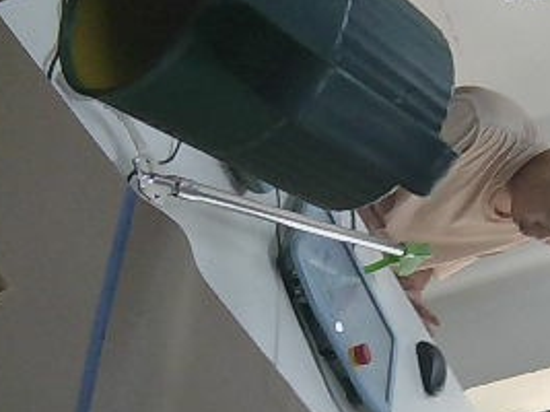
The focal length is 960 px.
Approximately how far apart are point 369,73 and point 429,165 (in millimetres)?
31

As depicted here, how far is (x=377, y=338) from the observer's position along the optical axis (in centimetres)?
135.2

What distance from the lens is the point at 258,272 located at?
43.83 inches

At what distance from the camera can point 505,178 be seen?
6.075ft

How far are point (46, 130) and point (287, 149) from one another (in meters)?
0.346

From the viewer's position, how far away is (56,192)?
0.583 metres

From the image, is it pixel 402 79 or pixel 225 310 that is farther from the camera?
pixel 225 310

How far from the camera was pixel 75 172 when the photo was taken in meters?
0.611

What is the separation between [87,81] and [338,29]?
72 mm

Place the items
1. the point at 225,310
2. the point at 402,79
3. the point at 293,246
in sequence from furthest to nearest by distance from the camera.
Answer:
the point at 293,246
the point at 225,310
the point at 402,79

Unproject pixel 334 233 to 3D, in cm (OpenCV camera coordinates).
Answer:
(7.5, 3.5, 120.9)

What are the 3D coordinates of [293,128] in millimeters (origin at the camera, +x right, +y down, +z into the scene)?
(5, -21, 271)

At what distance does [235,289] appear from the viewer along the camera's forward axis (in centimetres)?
104.2

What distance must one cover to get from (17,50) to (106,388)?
0.675ft

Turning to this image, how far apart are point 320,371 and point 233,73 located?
964 mm

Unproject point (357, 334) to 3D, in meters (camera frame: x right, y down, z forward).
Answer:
(0.109, 0.172, 1.271)

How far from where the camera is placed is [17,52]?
59.4 centimetres

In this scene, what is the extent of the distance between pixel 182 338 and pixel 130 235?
0.079 metres

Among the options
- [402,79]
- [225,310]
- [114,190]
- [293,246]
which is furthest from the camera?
[293,246]

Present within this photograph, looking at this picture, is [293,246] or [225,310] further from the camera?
[293,246]

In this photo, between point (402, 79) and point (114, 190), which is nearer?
point (402, 79)

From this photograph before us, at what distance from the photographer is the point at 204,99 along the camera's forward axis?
0.261m

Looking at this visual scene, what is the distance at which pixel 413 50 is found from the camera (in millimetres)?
292
